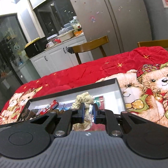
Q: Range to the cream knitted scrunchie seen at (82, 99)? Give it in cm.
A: Approx. 15.4 cm
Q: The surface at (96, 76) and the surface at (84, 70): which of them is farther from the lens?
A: The surface at (84, 70)
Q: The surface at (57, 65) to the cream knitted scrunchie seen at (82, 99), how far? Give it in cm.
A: Approx. 184.4 cm
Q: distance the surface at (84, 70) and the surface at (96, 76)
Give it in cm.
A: Approx. 8.9 cm
